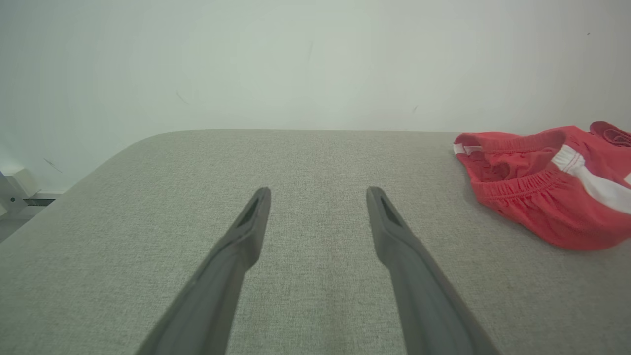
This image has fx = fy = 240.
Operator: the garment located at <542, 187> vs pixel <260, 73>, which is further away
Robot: pixel <260, 73>
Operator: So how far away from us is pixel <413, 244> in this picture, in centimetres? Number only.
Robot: 7.7
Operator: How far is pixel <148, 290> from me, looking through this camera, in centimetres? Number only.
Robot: 18.3
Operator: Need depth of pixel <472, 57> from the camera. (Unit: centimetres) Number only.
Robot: 55.1
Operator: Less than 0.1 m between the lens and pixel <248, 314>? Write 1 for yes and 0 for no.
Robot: 0
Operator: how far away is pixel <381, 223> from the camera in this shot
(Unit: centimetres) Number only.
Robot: 8.8
